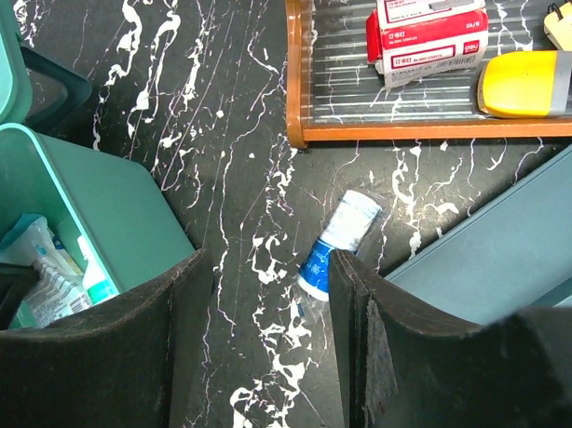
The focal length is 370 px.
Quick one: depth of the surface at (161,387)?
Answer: That's 8.6cm.
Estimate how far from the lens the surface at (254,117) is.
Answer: Roughly 31.6cm from the viewpoint.
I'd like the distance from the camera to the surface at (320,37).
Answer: Maybe 30.4cm.
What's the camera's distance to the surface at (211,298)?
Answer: It's roughly 32.0cm from the lens.
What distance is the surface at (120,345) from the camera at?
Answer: Estimated at 6.5cm.
